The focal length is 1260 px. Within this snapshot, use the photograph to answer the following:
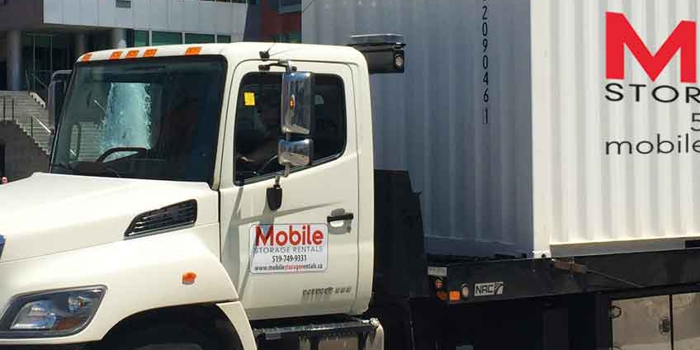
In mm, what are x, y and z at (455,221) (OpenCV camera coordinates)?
(743, 331, 9144)

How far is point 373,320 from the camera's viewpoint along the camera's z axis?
828cm

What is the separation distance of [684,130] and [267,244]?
378 cm

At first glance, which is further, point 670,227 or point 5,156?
point 5,156

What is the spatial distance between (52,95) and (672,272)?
187 inches

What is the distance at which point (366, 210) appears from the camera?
8.23 metres

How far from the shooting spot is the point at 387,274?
8.46 meters

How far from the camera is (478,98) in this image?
353 inches

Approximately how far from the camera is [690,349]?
33.3 ft

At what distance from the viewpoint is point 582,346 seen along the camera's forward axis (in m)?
9.54

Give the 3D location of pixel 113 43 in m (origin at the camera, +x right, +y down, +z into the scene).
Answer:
(-11.14, -6.21, 58.57)

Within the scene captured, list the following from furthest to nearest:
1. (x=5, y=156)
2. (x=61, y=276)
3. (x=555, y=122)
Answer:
(x=5, y=156) > (x=555, y=122) > (x=61, y=276)

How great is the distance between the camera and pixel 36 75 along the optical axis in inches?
2262

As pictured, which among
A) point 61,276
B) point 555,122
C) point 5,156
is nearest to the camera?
point 61,276

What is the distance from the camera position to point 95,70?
832 cm

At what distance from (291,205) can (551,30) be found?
2.35m

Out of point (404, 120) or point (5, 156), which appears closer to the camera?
point (404, 120)

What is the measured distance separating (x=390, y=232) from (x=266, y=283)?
1.09m

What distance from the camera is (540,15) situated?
28.6ft

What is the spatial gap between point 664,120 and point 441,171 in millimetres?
1796

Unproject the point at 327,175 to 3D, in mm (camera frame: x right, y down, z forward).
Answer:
(-147, 2, 7983)

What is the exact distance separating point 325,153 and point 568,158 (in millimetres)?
1906
